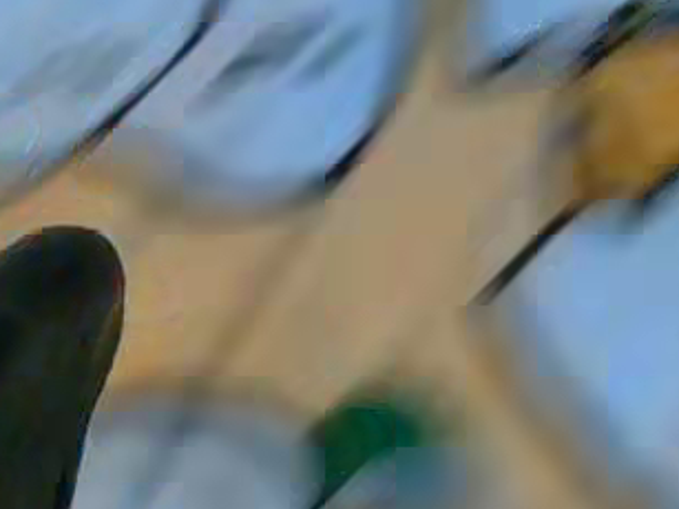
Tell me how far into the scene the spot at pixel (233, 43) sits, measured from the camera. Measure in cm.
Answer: 26.9 centimeters
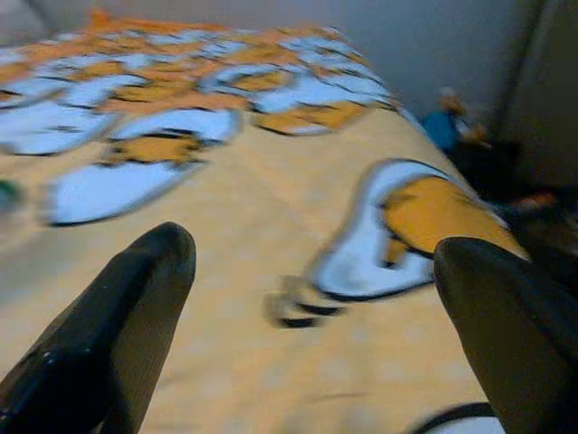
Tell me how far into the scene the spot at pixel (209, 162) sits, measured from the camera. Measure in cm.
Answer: 34.0 centimeters
